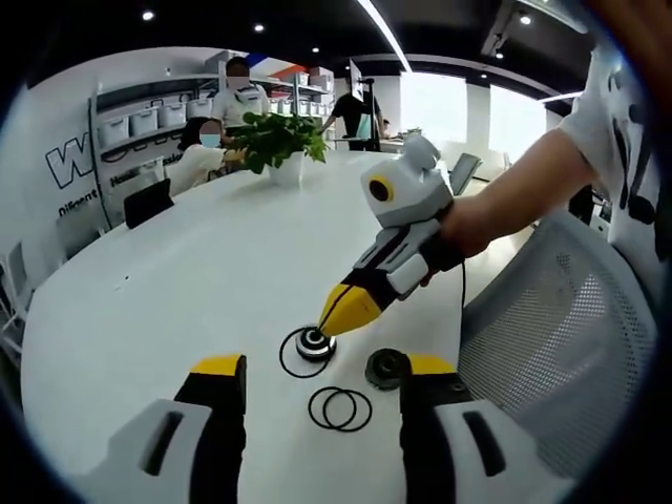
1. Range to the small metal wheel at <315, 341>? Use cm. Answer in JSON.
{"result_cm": 21.3}
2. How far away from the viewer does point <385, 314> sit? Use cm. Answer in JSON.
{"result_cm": 26.6}
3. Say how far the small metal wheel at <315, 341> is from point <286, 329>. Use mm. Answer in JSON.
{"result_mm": 54}
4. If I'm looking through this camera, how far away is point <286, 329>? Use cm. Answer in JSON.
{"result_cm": 25.1}
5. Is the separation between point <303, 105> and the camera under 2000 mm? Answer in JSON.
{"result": false}
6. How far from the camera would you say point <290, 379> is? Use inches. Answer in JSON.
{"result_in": 7.7}
